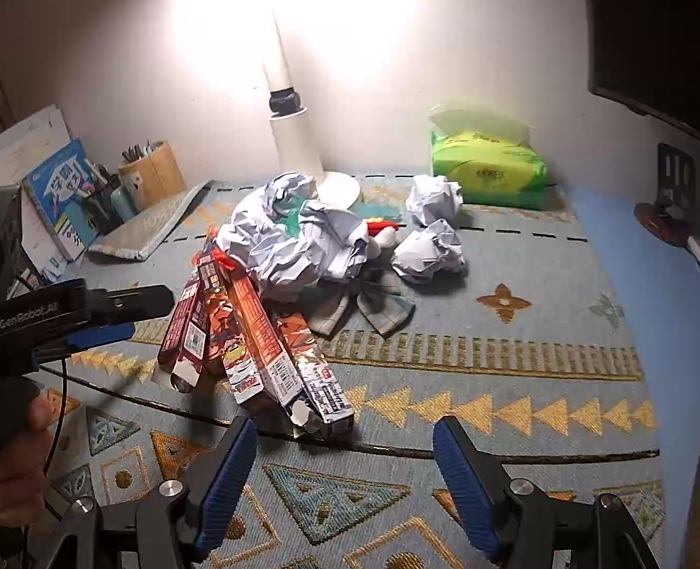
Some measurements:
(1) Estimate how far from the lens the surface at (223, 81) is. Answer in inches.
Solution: 14.9 in
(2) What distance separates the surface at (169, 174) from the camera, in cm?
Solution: 43.6 cm
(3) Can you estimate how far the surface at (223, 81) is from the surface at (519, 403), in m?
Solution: 0.505 m
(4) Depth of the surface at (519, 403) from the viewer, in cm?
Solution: 17.5 cm
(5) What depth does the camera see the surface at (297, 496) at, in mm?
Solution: 153 mm
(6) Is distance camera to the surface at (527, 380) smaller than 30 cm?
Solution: Yes
